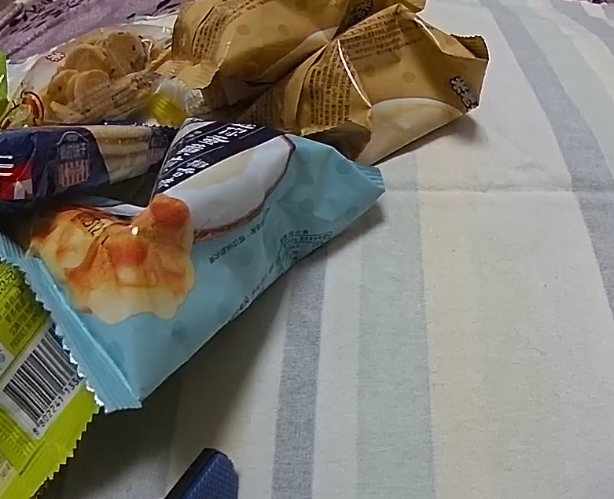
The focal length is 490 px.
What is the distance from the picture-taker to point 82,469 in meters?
0.119

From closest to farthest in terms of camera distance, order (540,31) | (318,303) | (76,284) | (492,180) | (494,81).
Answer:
(76,284) < (318,303) < (492,180) < (494,81) < (540,31)

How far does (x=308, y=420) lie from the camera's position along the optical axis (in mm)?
117

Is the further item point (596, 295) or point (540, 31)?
point (540, 31)

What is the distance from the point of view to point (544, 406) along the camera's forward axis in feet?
0.343

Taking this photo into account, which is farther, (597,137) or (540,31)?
(540,31)

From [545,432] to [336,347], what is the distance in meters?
0.059

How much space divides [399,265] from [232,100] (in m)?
0.088

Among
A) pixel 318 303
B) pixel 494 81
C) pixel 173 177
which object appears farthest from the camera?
pixel 494 81

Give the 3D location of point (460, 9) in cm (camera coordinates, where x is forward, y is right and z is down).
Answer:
(31.7, 10.2, -18.2)

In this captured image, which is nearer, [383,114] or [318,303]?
[318,303]

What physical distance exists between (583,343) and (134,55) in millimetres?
236

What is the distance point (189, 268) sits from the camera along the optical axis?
4.24 inches

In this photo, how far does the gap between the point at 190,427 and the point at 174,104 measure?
15.3 cm

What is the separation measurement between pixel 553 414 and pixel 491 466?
21 mm

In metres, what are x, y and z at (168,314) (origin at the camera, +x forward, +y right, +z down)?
(0.101, -0.030, 0.013)

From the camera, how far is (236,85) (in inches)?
6.52

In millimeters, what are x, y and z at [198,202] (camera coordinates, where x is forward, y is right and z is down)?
(112, -26, -11)

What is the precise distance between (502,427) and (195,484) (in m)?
0.074

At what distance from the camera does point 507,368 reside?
0.375 ft

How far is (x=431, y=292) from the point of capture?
13.5cm

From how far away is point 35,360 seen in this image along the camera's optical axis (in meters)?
0.109

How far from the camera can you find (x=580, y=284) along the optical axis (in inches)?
4.97
